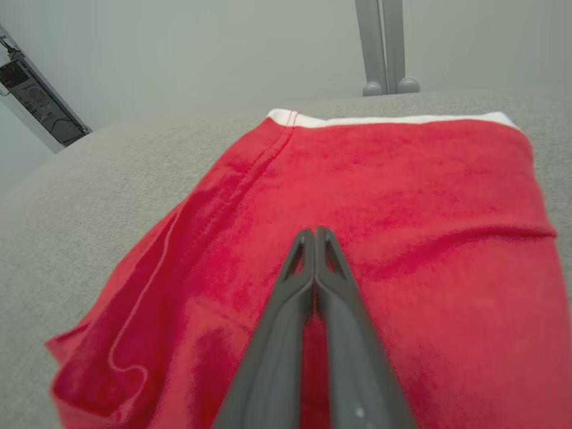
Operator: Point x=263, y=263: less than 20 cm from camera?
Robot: Yes
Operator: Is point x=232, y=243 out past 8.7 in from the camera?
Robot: No
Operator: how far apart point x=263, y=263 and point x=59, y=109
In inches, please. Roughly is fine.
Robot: Around 49 in
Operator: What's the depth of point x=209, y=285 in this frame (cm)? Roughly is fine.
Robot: Around 13 cm
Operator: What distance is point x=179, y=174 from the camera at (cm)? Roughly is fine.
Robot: Around 26 cm
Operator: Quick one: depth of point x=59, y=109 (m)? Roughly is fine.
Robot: Around 1.01 m
